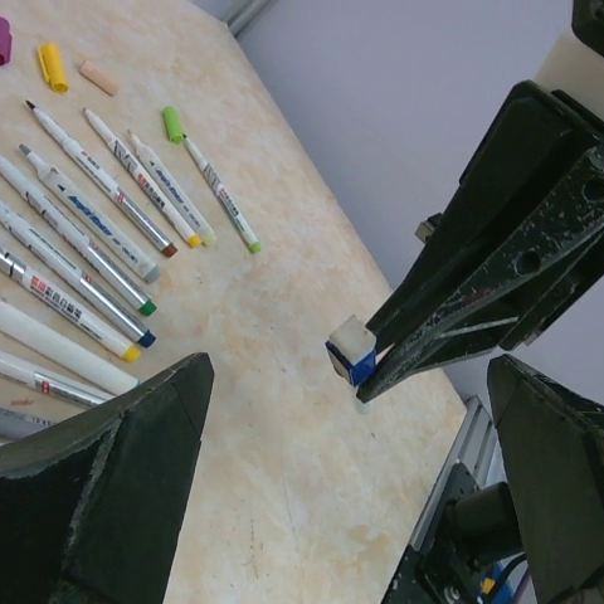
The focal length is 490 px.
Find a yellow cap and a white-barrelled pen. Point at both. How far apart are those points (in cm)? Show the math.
Yellow cap: at (52, 63), depth ≈ 35.7 cm
White-barrelled pen: at (116, 145), depth ≈ 37.1 cm
Difference across the image ≈ 7.0 cm
Depth difference = 37.1 - 35.7 = 1.4 cm
Distance = sqrt(difference across the image^2 + depth difference^2) = sqrt(7.0^2 + 1.4^2) = 7.1 cm
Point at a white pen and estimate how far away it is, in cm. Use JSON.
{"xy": [68, 144], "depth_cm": 32.9}
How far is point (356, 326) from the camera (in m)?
0.155
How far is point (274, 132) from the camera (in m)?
0.687
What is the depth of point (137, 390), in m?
0.112
